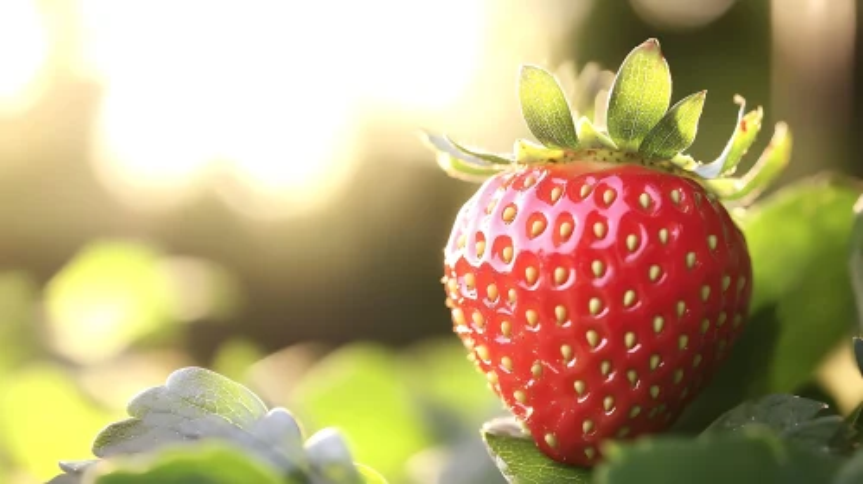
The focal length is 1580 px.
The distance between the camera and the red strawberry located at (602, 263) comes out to 19cm.
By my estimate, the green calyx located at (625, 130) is 19cm from the camera.
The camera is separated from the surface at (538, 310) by 19cm.
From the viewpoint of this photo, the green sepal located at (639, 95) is 19cm away.
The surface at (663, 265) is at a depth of 18cm.
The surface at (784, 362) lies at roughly 19cm from the camera.
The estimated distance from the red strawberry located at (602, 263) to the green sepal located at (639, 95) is 2cm.
